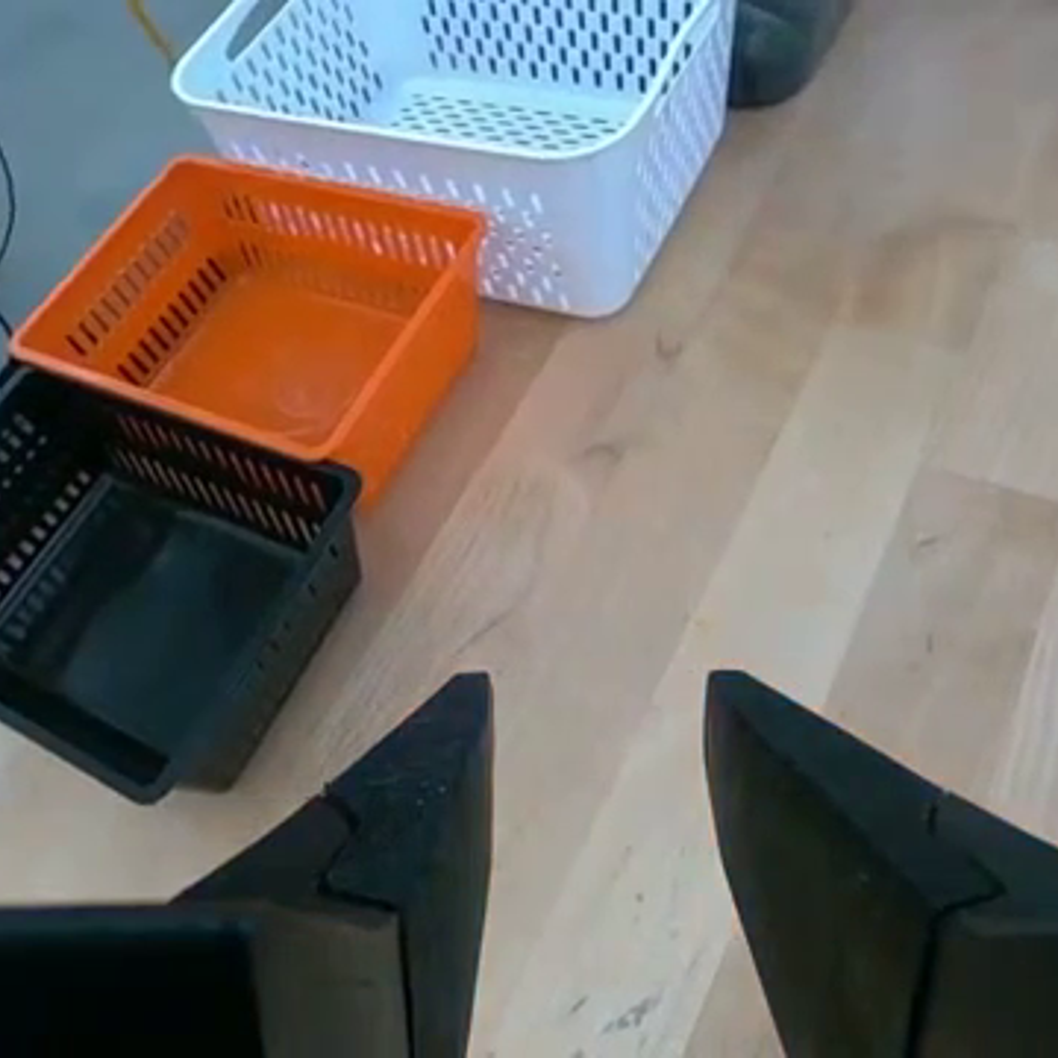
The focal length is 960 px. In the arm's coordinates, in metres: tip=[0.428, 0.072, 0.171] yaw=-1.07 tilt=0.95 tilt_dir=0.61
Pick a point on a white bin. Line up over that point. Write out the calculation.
White bin: pixel (518, 107)
Going straight down, the gripper lands at: (650, 973)
Gap right in the image: about -0.028 m
Gap up in the image: about 0.373 m
Image right, in the arm's axes = (cos(yaw), sin(yaw)) = (cos(-1.07), sin(-1.07)) = (0.480, -0.877)
Image up, in the arm's axes = (-sin(yaw), cos(yaw)) = (0.877, 0.480)
Move = gap right * image right + gap up * image up = -0.028 * (0.480, -0.877) + 0.373 * (0.877, 0.480) = (0.314, 0.204) m
Target = tip + move = (0.428, 0.072) + (0.314, 0.204) = (0.742, 0.276) m
Distance to move = sqrt(0.314^2 + 0.204^2) = 0.374 m
Lined up already (within 0.02 m)? 0.374 >= 0.02, so no
